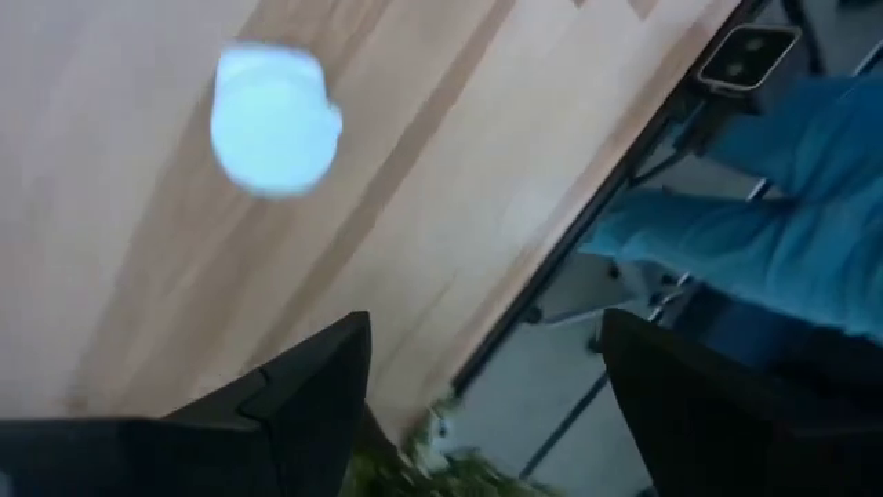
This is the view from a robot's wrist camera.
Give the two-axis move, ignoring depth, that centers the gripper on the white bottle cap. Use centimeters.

left: 6.5cm / up: 4.7cm

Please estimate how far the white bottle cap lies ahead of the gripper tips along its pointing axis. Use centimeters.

5.4cm

